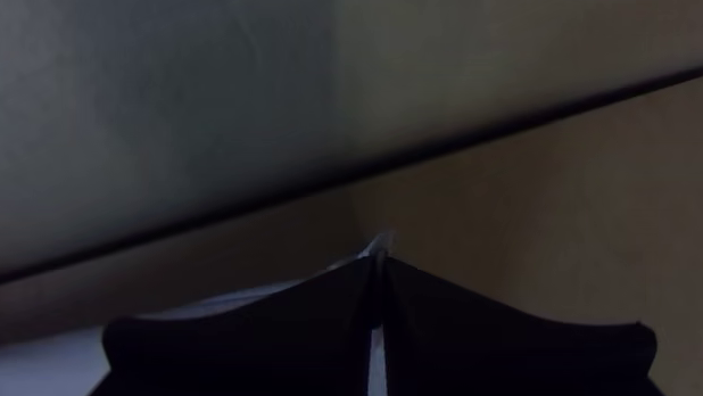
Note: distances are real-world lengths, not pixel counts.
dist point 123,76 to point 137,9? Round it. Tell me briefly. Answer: About 3 centimeters, straight-line.
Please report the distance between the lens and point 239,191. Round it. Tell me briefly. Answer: Somewhere near 23 centimeters.
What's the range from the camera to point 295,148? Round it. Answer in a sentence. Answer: It's 20 centimeters away.
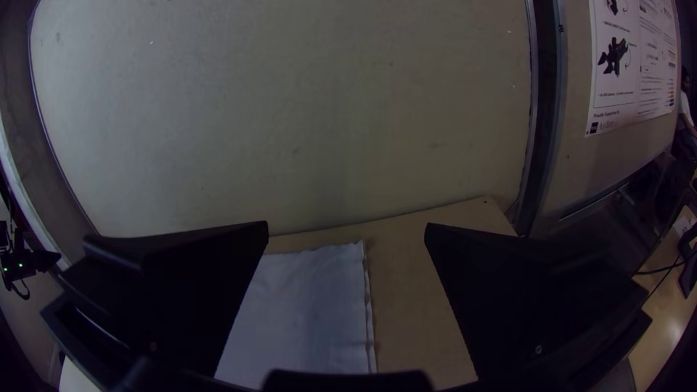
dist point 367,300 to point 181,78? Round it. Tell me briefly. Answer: About 52 centimeters, straight-line.
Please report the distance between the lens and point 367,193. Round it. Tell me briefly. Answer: Somewhere near 50 centimeters.
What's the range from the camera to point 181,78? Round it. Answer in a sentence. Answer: It's 38 centimeters away.
